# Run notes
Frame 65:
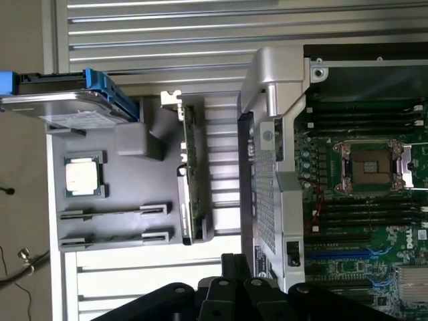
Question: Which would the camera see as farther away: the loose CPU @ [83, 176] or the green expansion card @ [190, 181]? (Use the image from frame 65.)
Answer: The farther one is the loose CPU.

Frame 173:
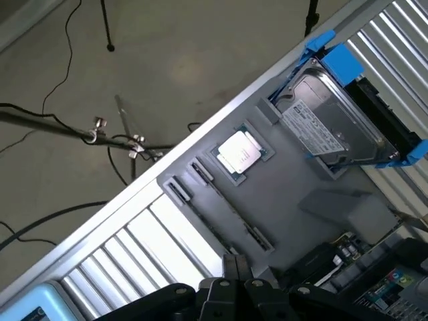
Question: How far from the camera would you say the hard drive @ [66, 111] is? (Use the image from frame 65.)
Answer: Looks like 26.1 centimeters.

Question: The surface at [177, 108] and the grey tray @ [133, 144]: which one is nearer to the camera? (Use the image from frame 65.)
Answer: Looks like the grey tray @ [133, 144].

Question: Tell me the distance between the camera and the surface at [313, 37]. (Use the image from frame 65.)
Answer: Somewhere near 38.5 centimeters.

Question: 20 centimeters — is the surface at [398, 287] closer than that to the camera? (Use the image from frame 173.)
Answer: No

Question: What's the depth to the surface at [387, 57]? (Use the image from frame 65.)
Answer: It's about 21.3 centimeters away.

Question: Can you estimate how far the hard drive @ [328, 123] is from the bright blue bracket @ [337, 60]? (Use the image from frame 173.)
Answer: I'd say 6.0 centimeters.

